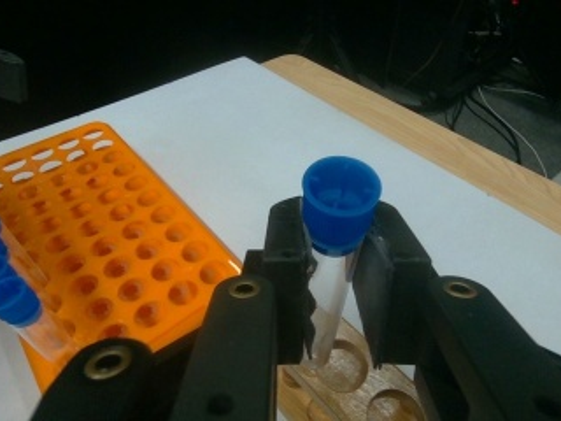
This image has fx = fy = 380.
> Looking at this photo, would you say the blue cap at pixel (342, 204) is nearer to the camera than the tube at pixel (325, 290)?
Yes.
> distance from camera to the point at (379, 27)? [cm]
It's about 140.4 cm away.
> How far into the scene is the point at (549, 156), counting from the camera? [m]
It's about 1.420 m away.
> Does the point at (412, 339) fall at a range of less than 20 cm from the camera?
Yes.
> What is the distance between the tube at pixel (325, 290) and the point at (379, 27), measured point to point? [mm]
Best guess: 1532 mm.
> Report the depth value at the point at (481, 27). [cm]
That's 156.7 cm.
